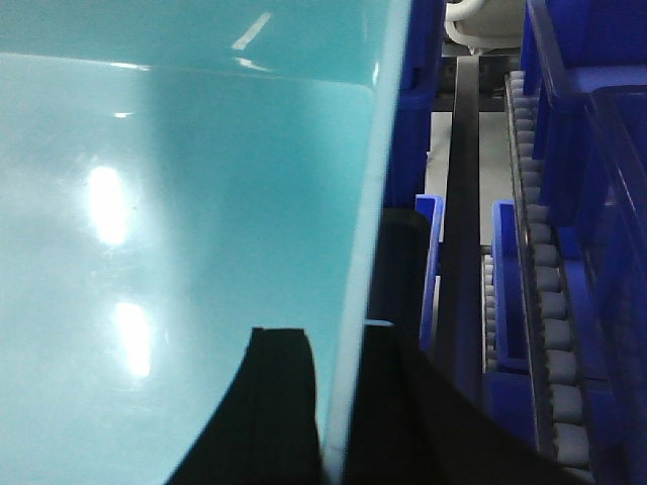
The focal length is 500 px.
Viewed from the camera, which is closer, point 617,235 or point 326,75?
point 326,75

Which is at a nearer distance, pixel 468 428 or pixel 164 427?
pixel 468 428

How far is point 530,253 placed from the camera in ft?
1.932

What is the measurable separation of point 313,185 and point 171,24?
91 mm

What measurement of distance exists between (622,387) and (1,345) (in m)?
0.393

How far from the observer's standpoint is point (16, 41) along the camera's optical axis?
22.3 cm

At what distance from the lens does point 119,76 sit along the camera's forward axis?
225 millimetres

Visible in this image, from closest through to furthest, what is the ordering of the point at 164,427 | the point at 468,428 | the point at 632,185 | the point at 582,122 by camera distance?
the point at 468,428 → the point at 164,427 → the point at 632,185 → the point at 582,122

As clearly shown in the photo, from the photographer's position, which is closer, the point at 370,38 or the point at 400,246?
the point at 370,38

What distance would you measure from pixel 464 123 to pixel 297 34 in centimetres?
55.7

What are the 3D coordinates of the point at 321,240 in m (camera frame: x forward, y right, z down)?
(0.210, -0.001, 0.006)

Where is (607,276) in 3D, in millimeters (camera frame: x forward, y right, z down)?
(417, 233, 41)

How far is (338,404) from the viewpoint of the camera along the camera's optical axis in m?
0.083

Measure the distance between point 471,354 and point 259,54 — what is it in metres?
0.326

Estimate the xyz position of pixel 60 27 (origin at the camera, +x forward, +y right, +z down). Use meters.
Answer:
(0.216, -0.113, -0.085)

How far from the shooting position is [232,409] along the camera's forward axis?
8.0 cm

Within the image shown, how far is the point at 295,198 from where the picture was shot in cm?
21.5

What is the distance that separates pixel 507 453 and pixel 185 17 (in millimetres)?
204

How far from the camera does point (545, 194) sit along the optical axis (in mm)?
591

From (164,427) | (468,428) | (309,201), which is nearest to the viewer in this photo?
(468,428)

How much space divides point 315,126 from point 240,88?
39 mm

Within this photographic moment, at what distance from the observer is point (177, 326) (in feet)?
0.641

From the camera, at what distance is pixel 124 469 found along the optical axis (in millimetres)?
176
